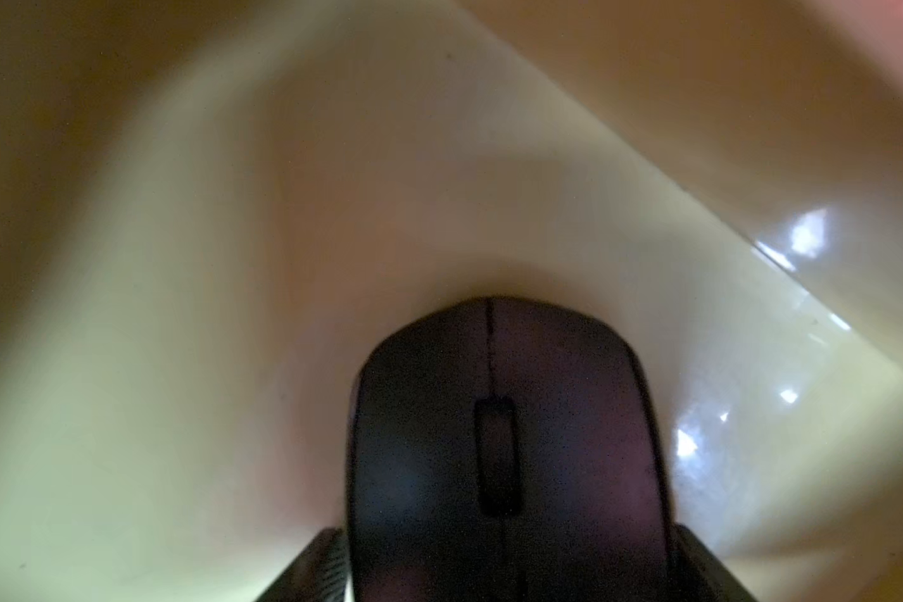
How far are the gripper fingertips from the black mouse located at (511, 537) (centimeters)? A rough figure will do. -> approximately 2 cm
